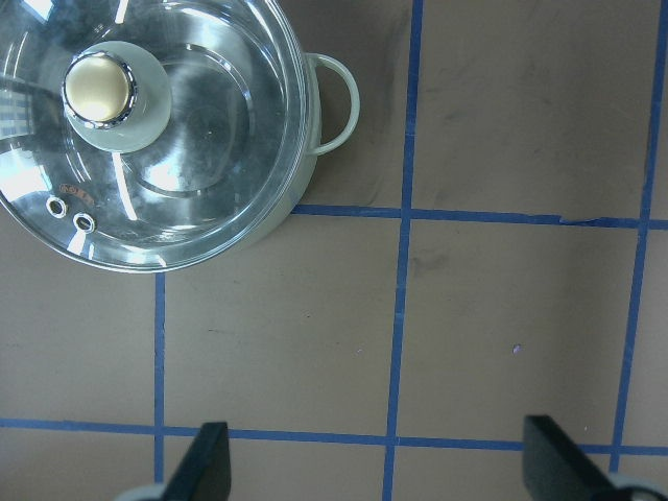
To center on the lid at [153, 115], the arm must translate left.
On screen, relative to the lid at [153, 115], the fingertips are lower.
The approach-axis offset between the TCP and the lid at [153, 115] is 15.2 centimeters.
